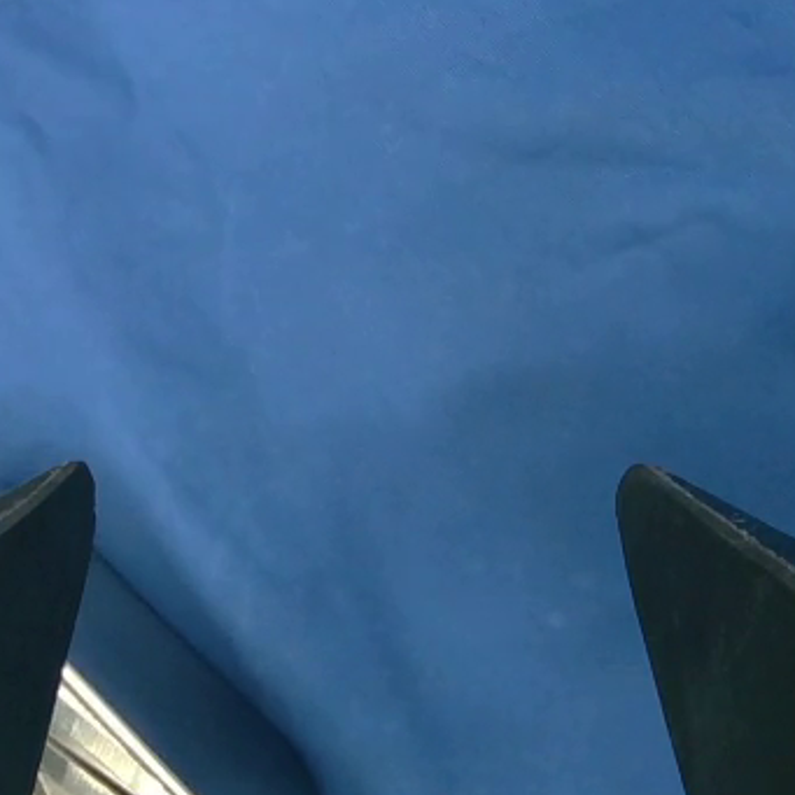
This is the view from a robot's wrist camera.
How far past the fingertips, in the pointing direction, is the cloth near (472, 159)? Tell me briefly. 0.080 metres in the pointing direction.
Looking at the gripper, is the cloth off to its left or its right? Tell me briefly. From what I can see, right.
